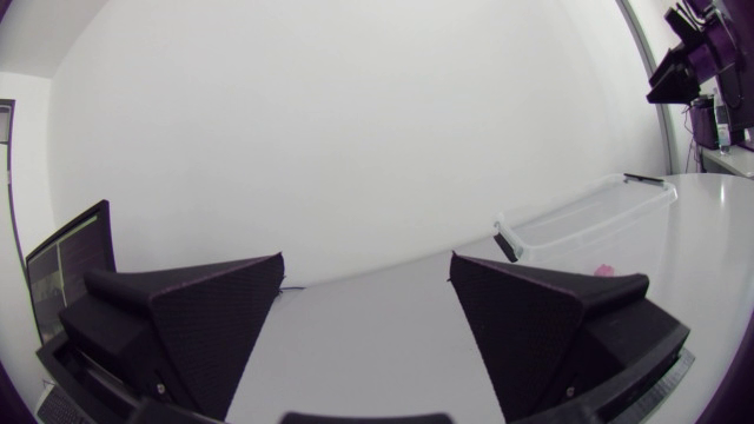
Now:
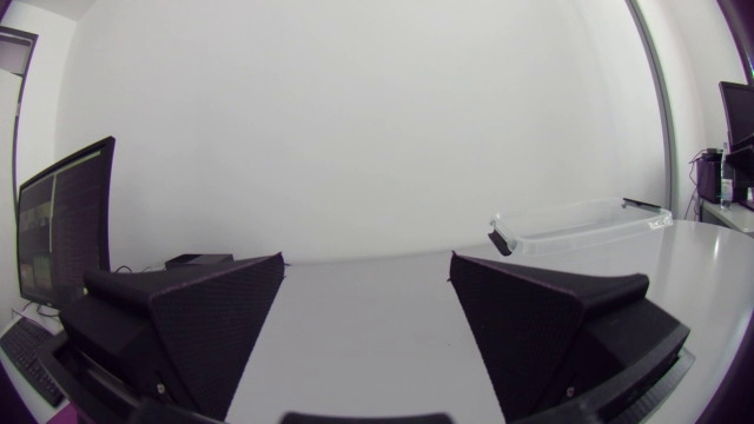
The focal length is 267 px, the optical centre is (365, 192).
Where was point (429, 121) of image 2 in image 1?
[417, 119]
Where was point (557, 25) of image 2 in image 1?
[533, 0]
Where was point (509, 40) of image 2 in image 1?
[487, 23]
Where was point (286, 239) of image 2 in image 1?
[293, 258]
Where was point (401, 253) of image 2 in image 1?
[408, 255]
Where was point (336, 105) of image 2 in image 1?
[321, 117]
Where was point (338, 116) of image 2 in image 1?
[325, 127]
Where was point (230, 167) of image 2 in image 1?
[225, 195]
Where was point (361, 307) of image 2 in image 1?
[376, 320]
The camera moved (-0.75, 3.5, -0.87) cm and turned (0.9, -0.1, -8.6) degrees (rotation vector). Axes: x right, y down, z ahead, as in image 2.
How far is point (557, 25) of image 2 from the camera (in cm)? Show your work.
Match in image 1: (533, 0)
Lens distortion: too large to triangulate
Depth by eye ≈ 68.2 cm
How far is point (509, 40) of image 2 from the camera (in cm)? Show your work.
Match in image 1: (487, 23)
Lens distortion: too large to triangulate
Depth by eye ≈ 71.0 cm
